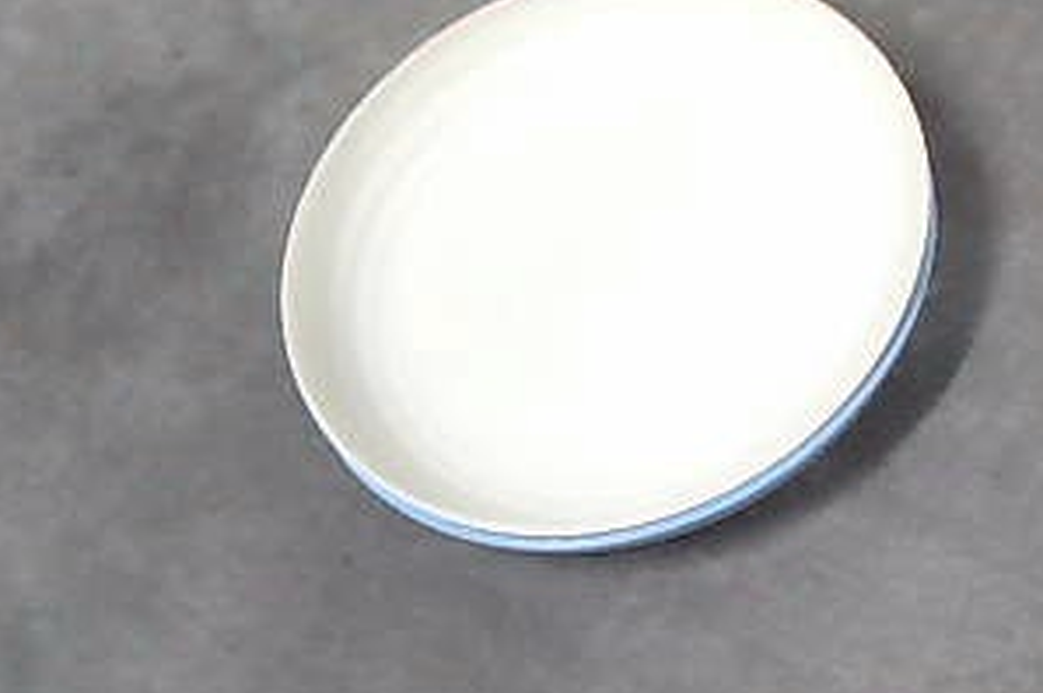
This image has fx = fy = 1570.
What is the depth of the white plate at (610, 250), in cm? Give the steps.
Real size: about 20.3 cm
Opposite edges: (310, 408), (911, 107)
Size in the image = sqrt((911 - 310)^2 + (408 - 107)^2) = 672 px
Depth = focal length * real size / size in the image = 1570 * 20.3 / 672 = 47.4 cm
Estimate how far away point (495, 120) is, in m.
0.546
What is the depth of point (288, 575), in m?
0.489
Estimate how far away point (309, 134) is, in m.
0.579
